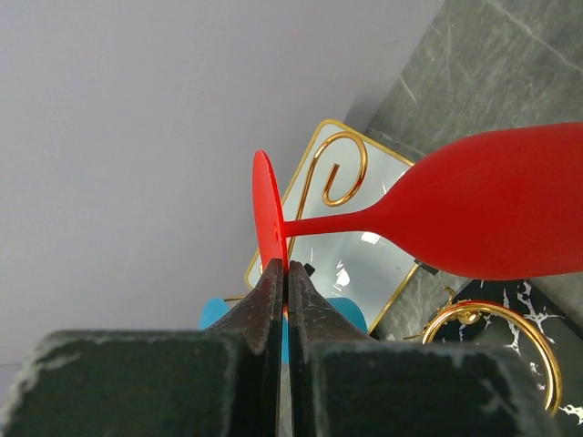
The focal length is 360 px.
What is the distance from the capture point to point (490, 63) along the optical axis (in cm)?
44.8

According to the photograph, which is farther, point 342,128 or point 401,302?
point 401,302

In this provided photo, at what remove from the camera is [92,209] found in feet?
1.631

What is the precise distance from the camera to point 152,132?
465 millimetres

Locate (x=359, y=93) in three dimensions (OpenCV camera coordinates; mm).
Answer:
(108, -201, 560)

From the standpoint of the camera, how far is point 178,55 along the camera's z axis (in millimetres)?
420

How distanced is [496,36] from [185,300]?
2.153 feet

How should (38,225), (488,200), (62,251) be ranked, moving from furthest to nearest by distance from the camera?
1. (62,251)
2. (38,225)
3. (488,200)

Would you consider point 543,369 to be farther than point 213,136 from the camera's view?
No

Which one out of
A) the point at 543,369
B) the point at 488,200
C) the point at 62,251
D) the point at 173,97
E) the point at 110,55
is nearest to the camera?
the point at 488,200

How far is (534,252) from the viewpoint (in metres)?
0.166

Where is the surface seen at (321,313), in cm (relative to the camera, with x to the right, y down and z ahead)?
(0.7, 2.3, 8.8)

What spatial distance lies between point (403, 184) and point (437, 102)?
1.301ft

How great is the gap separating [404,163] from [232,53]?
0.843 ft

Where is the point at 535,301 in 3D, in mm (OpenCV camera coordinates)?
(250, 83, 360)

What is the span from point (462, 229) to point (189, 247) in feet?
1.704

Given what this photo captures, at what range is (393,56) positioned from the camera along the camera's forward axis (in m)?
0.542

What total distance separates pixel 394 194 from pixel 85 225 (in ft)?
1.580

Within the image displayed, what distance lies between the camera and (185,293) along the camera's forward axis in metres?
0.682

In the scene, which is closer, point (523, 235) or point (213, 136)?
point (523, 235)

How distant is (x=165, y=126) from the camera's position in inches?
18.38

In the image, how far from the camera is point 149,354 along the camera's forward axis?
0.033m

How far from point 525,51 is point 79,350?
530 millimetres
